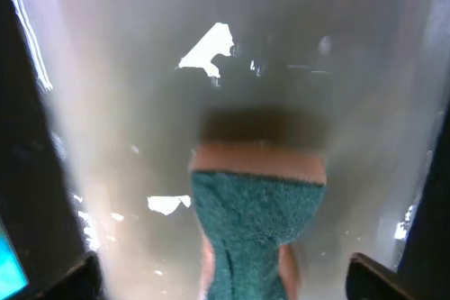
the green sponge alignment move from the gripper's centerline (m; positive means right and down): (+0.013, -0.007)
gripper advance needed to reach the green sponge (m): 0.025
